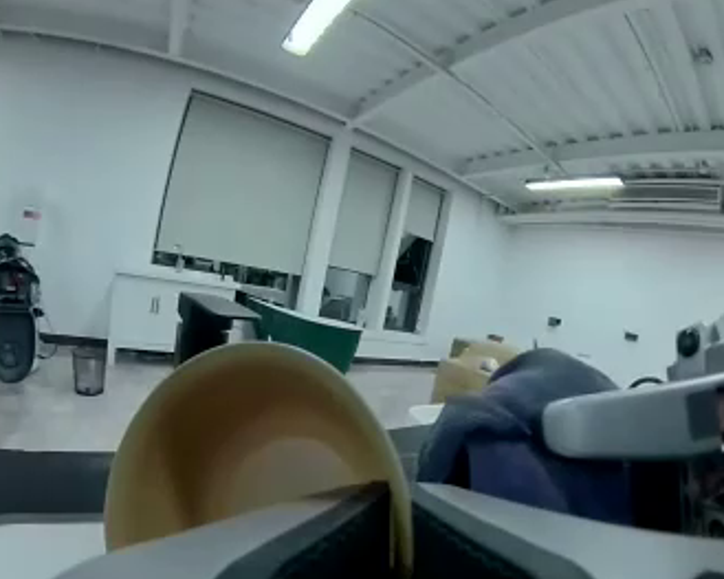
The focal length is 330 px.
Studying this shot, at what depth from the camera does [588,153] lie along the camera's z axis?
282.9cm

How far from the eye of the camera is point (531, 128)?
300.1 cm

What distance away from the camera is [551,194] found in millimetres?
4182

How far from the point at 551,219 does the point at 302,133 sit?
3502mm

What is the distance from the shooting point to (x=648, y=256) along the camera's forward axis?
3377mm

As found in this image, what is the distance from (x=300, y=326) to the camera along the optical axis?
9.609 feet

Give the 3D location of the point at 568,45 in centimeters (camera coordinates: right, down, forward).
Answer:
(137.0, -171.3, 179.5)

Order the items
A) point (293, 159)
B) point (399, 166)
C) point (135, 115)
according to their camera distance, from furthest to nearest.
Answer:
point (399, 166) → point (293, 159) → point (135, 115)

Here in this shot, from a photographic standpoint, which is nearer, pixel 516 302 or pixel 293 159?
pixel 293 159

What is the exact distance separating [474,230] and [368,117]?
237.3cm

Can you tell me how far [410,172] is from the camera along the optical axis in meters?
4.201

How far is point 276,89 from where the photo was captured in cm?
304.1

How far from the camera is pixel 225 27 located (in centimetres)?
236.6

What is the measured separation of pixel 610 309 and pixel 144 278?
5.137 metres

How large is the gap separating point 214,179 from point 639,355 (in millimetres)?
5246

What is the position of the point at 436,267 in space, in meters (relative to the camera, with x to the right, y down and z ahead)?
(1.030, -0.314, 4.541)

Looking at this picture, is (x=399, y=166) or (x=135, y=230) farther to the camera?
(x=399, y=166)

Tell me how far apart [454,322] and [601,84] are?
3500 millimetres

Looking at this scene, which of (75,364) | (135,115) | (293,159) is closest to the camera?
(75,364)

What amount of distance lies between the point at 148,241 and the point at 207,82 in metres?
1.668

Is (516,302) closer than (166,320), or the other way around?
(166,320)

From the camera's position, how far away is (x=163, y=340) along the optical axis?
251.4 cm

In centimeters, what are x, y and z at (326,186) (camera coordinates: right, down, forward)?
(-39.9, -116.7, 370.3)
